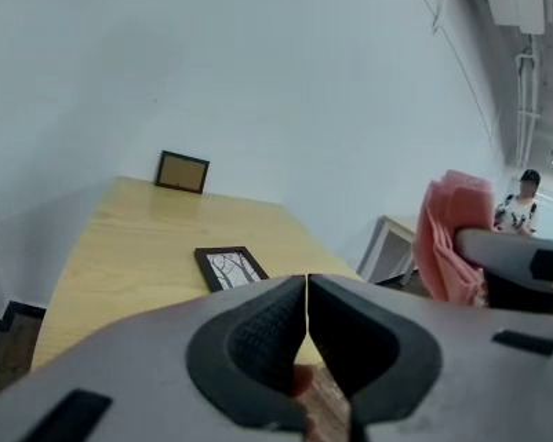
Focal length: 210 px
Prompt: I need to know: is the surface at (346, 167) nearer the camera than the surface at (203, 215) is?
Response: no

Prompt: So how far away from us is the surface at (148, 146) in this picture?
Response: 554 millimeters

Prompt: what is distance between the surface at (306, 98) and the surface at (148, 146)
Response: 572 millimeters

Prompt: From the camera's point of view, is the surface at (178, 19) more than 750 millimeters away?
Response: no

Prompt: How far does the camera sit from the surface at (306, 98)?
Response: 678 millimeters

Prompt: Checking: how far is the surface at (197, 143) from my camera right now?
Response: 613 millimeters

Prompt: Depth of the surface at (255, 33) from the viewer?
Response: 496 millimeters

Prompt: Distance from the surface at (346, 167) to the surface at (255, 33)?
Response: 688 millimeters

